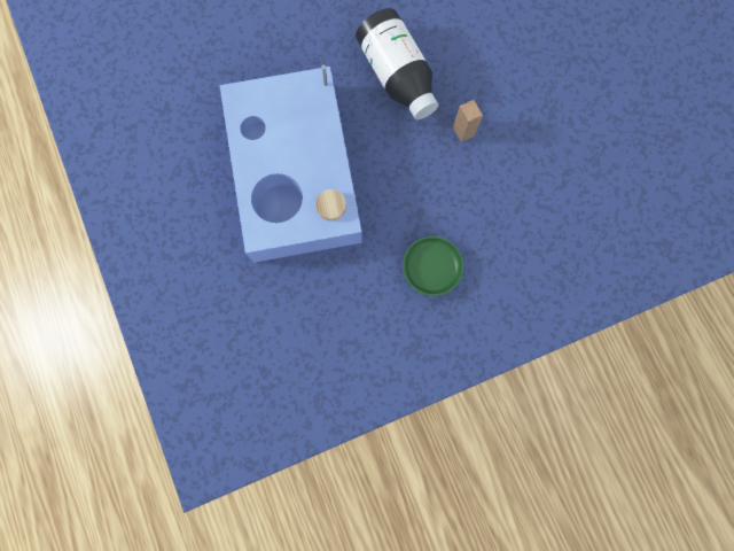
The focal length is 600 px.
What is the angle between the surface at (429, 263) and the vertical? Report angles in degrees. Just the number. 90
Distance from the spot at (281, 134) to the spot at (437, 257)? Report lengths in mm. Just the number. 215
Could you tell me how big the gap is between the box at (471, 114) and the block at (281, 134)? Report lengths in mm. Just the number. 128
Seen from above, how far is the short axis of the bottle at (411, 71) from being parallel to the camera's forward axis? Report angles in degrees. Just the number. 62
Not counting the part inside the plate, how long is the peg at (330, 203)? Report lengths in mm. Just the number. 10
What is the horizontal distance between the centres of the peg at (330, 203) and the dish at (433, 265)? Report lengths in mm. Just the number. 123
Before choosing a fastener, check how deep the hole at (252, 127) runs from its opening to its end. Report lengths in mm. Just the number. 17
